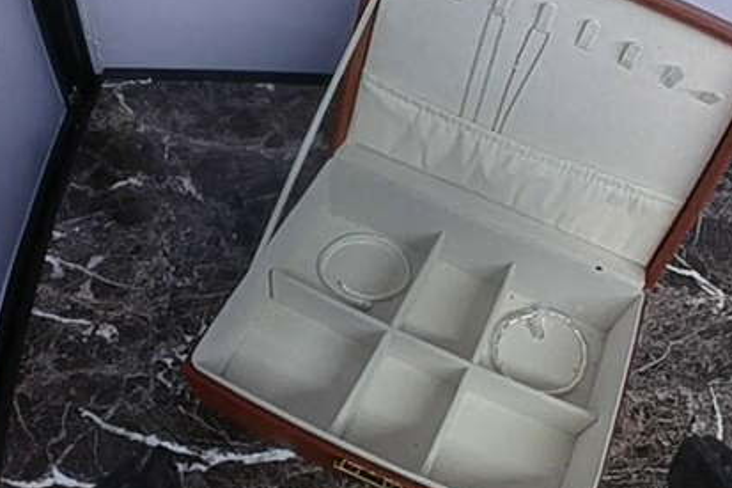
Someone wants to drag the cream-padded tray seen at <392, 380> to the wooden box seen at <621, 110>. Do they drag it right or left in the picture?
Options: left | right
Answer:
right
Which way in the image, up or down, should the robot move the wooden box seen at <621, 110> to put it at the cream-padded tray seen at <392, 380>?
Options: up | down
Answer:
down
